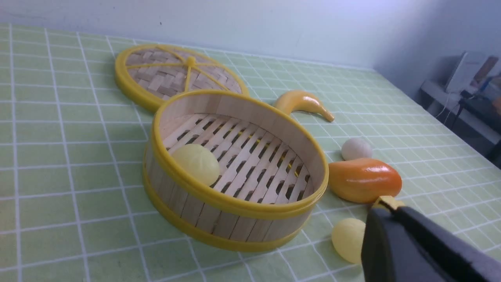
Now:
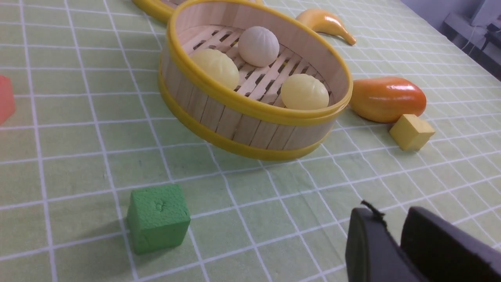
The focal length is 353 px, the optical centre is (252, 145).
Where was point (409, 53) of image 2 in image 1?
[386, 126]
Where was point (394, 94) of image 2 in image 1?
[370, 177]
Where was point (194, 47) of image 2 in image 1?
[178, 138]
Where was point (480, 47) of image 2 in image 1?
[455, 113]
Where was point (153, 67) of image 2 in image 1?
[138, 158]
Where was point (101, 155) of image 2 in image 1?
[81, 258]
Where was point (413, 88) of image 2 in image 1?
[388, 170]
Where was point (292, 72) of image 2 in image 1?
[272, 156]
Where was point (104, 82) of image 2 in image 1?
[89, 178]
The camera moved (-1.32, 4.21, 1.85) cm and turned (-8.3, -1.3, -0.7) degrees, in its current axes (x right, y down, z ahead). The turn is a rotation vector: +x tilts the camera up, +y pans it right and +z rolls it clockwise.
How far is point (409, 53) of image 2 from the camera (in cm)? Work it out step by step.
In image 1: (386, 126)
Lens distortion: small
With the camera's turn undone = (386, 126) rotated by (8.3, 1.3, 0.7) degrees = (398, 75)
Parallax in y = 75 − 53 = 22 px
Pixels from centre = 75 − 145 = -70 px
Depth = (focal length × move down − pixels from centre × move ahead) / parallax = (353 × 4.21 − (-70) × 1.85) / 22 = (1486.13 − (-129.5)) / 22 = 1615.63 / 22 = 73.4 cm
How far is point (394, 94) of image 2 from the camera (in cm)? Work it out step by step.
In image 1: (370, 177)
Lens distortion: small
With the camera's turn undone = (370, 177) rotated by (8.3, 1.3, 0.7) degrees = (379, 127)
Parallax in y = 127 − 94 = 33 px
Pixels from centre = 127 − 145 = -18 px
Depth = (focal length × move down − pixels from centre × move ahead) / parallax = (353 × 4.21 − (-18) × 1.85) / 33 = (1486.13 − (-33.3)) / 33 = 1519.43 / 33 = 46.0 cm
